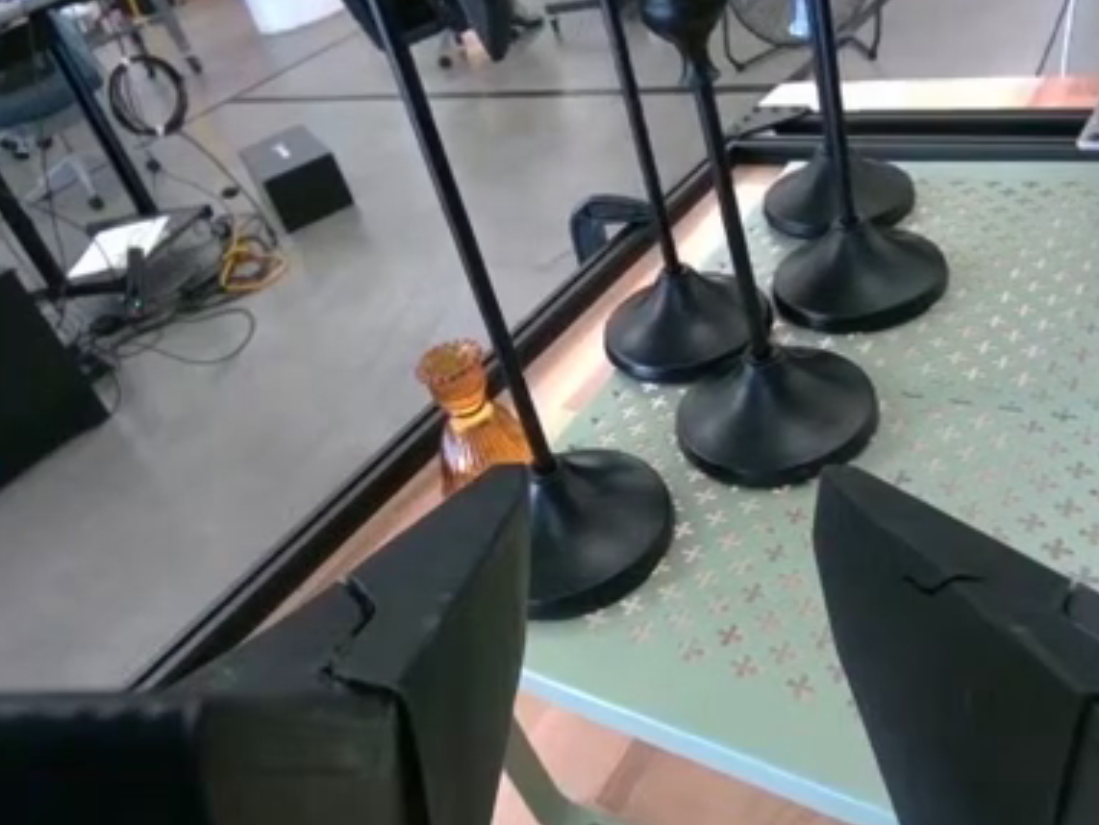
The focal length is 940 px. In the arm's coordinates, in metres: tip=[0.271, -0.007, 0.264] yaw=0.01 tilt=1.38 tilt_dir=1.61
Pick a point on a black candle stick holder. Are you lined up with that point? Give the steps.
Black candle stick holder: at (861, 278)
Spot straight below the gripper: below the picture
Offset right in the picture ≈ 0.076 m
Offset up in the picture ≈ 0.233 m
Picture right, in the arm's axes = (cos(yaw), sin(yaw)) = (cos(0.01), sin(0.01)) = (1.000, 0.010)
Picture up, in the arm's axes = (-sin(yaw), cos(yaw)) = (-0.010, 1.000)
Move = offset right * picture right + offset up * picture up = 0.076 * (1.000, 0.010) + 0.233 * (-0.010, 1.000) = (0.074, 0.234) m
Target = tip + move = (0.271, -0.007) + (0.074, 0.234) = (0.345, 0.227) m
Distance to move = sqrt(0.074^2 + 0.234^2) = 0.245 m
Lined up (within 0.02 m)? 0.245 >= 0.02, so no
